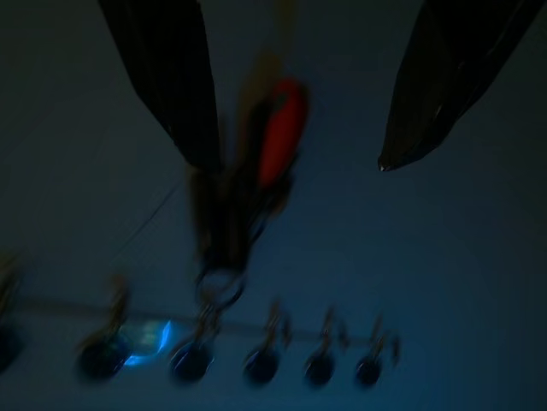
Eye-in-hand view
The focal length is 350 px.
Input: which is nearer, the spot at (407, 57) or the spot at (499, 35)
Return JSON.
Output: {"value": "spot at (499, 35)"}
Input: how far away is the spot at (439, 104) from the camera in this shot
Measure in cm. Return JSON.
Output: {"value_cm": 7}
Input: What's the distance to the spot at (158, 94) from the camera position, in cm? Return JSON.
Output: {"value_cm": 7}
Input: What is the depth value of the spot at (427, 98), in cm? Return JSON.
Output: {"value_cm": 8}
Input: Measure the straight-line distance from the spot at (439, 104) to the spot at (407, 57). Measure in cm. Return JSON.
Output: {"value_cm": 2}
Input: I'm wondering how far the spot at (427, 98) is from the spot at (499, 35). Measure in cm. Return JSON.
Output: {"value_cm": 2}
